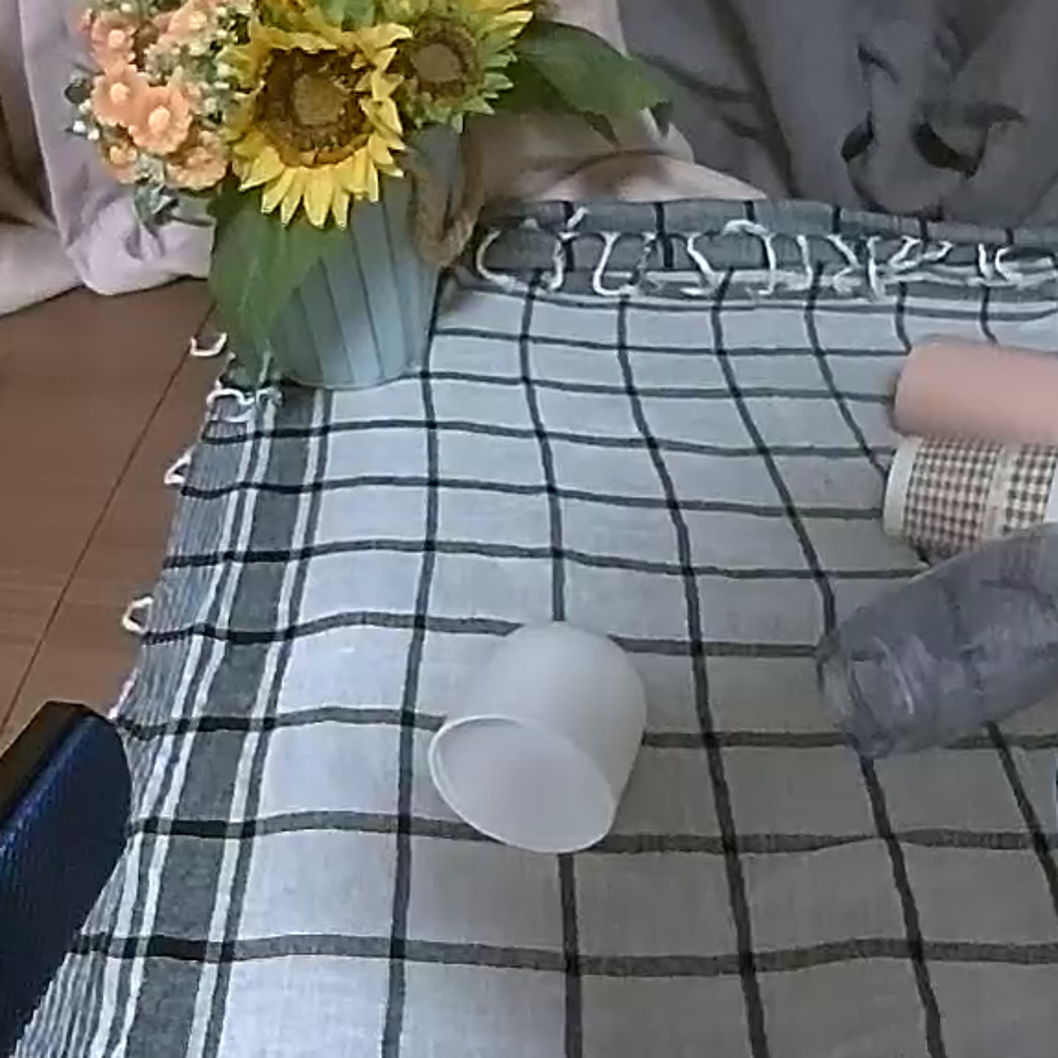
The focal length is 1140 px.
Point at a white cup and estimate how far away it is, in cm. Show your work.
Position in the image: (539, 747)
Endpoints: (460, 707), (631, 766)
Apparent size = sqrt((631 - 460)^2 + (766 - 707)^2) = 181 px
Real size: about 6.1 cm
Depth = focal length * real size / apparent size = 1140 * 6.1 / 181 = 38.4 cm
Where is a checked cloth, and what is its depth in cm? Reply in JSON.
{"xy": [815, 1046], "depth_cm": 31.8}
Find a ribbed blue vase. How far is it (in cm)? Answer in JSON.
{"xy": [354, 323], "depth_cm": 62.7}
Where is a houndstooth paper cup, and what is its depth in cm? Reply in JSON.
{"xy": [950, 498], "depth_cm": 50.2}
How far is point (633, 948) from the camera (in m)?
0.35
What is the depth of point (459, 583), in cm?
50.8
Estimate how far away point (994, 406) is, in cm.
56.1
